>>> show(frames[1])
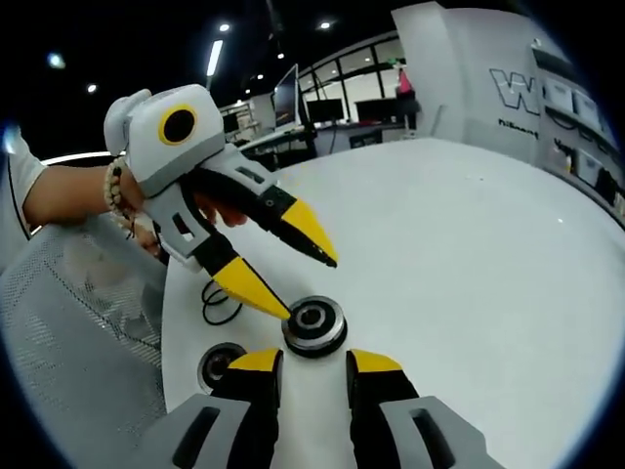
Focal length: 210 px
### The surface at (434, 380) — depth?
9.0 centimeters.

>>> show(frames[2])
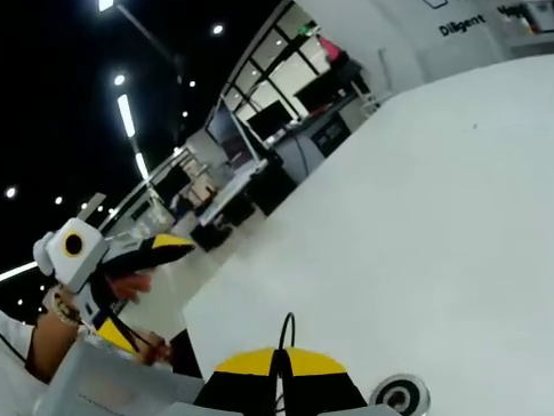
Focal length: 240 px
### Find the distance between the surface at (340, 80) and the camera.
210.6 centimeters.

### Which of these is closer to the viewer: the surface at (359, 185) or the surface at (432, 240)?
The surface at (432, 240).

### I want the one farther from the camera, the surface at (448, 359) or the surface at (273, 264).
The surface at (273, 264).

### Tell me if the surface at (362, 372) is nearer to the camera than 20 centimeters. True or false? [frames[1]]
True.

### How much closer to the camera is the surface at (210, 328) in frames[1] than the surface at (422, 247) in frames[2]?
7.0 centimeters.

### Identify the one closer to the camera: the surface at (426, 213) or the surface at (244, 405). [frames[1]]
The surface at (244, 405).

